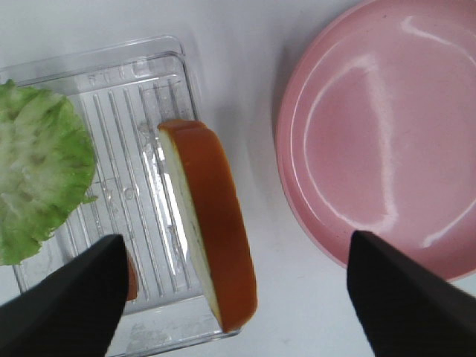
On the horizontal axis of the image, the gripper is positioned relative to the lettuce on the right.
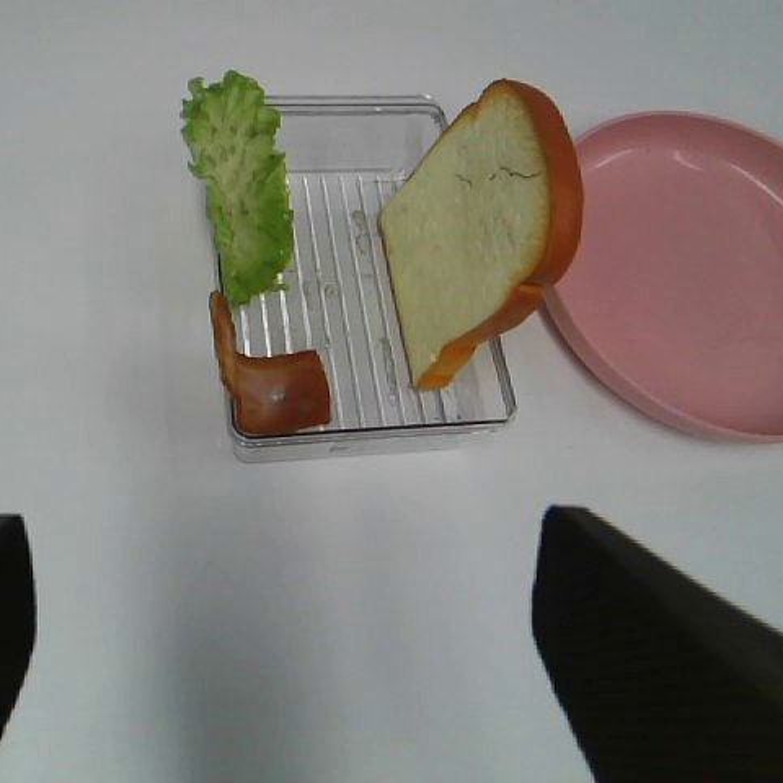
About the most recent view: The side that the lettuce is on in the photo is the left.
